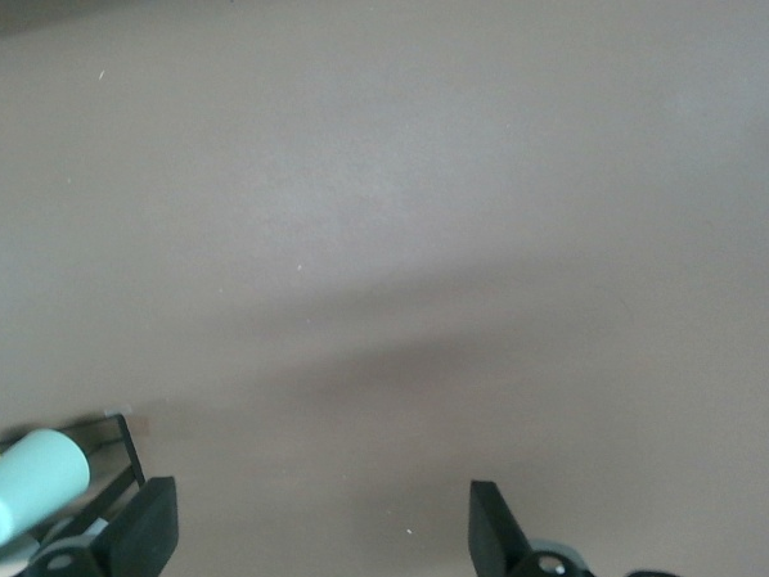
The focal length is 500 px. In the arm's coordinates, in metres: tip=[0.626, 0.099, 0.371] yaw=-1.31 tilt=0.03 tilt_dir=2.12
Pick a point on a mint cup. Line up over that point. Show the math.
Mint cup: at (23, 486)
Where the gripper would land: (356, 322)
Offset right in the picture ≈ -0.280 m
Offset up in the picture ≈ -0.115 m
Picture right, in the arm's axes = (cos(yaw), sin(yaw)) = (cos(-1.31), sin(-1.31)) = (0.258, -0.966)
Picture up, in the arm's axes = (-sin(yaw), cos(yaw)) = (0.966, 0.258)
Move = offset right * picture right + offset up * picture up = -0.280 * (0.258, -0.966) + (-0.115) * (0.966, 0.258) = (-0.183, 0.241) m
New position = tip + move = (0.626, 0.099) + (-0.183, 0.241) = (0.443, 0.340) m
Length of the move = sqrt((-0.183)^2 + 0.241^2) = 0.303 m
Lined up already (within 0.02 m)? 0.303 >= 0.02, so no
